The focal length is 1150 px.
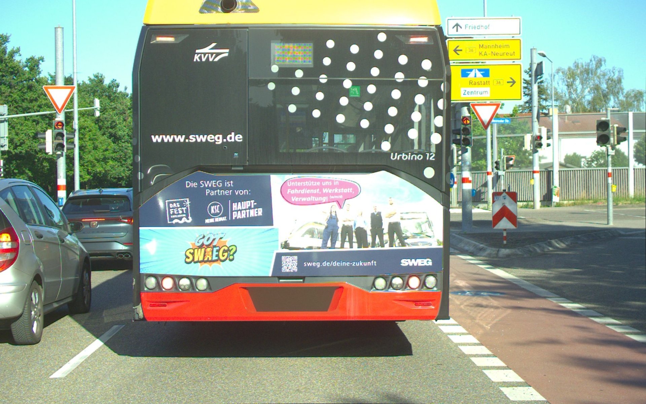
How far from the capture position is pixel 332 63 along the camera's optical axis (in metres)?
8.88

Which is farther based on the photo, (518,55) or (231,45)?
(518,55)

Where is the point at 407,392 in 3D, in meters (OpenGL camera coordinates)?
(0.64, -1.41, -8.46)

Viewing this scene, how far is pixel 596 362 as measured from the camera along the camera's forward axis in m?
9.78

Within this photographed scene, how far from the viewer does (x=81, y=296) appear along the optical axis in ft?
42.8

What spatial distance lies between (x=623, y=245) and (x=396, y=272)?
695 inches

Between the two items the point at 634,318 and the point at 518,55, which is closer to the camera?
the point at 634,318

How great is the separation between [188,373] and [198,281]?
0.74m

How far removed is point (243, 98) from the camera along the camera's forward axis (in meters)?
9.05

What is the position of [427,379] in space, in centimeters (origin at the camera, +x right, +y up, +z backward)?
(82, -139, -887)

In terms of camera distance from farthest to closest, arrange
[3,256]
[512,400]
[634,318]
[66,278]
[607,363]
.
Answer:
[634,318] > [66,278] > [3,256] > [607,363] > [512,400]

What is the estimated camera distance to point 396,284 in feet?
30.0

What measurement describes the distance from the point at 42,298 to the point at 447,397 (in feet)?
14.4

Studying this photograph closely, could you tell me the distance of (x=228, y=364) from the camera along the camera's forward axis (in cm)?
957

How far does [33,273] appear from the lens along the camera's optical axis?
34.9ft

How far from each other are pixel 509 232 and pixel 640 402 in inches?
790

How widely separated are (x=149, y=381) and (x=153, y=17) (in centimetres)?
282

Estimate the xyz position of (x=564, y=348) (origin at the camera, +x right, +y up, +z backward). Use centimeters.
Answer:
(222, -137, -1054)

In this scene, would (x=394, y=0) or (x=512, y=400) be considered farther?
(x=394, y=0)

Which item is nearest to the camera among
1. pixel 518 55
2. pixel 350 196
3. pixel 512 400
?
pixel 512 400

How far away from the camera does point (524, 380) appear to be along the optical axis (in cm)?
876

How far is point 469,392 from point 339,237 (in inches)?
63.2

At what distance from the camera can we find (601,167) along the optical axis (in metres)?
65.2
